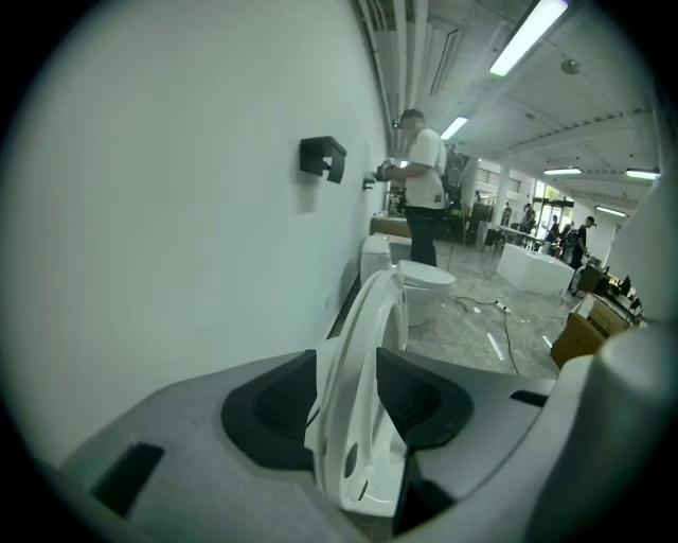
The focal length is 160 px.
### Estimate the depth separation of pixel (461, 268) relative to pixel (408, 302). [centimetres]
About 128.8 cm further away.

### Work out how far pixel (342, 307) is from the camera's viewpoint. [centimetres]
Looks like 133.1 cm.

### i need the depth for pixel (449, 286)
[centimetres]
Pixel (449, 286) sits about 101.2 cm away.

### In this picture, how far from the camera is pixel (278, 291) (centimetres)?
45.7 cm, roughly.

